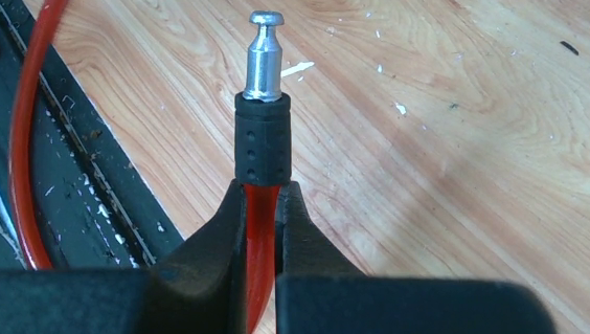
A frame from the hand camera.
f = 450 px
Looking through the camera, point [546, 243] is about 7.8 in away.
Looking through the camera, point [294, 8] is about 10.6 in away.
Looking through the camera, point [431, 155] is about 8.8 in away.
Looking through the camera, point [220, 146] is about 10.5 in away.
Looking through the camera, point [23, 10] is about 14.4 in away.
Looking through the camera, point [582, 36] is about 8.3 in away.
